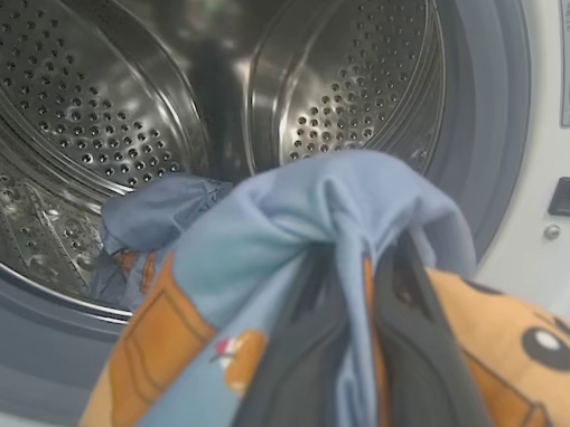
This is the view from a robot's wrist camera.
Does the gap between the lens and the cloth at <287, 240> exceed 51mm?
Yep.

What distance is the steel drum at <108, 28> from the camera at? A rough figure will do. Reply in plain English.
Its depth is about 561mm.

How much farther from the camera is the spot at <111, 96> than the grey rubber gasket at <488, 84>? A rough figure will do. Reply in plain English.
Roughly 364mm.

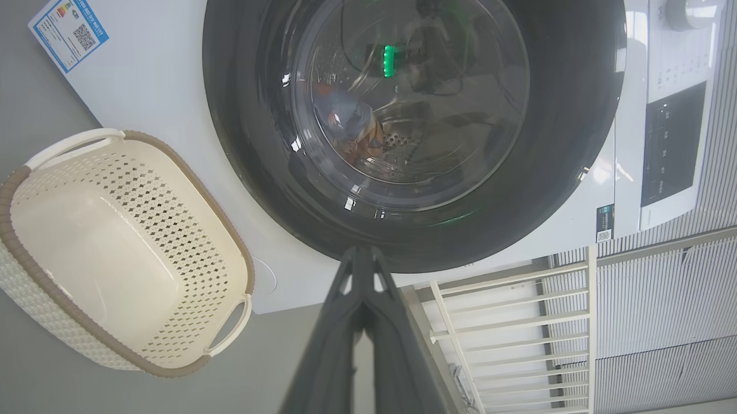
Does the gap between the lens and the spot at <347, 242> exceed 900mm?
Nope.

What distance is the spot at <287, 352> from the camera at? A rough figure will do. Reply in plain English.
Its depth is about 709mm.

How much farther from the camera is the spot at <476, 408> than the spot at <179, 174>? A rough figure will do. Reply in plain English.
Roughly 1825mm.

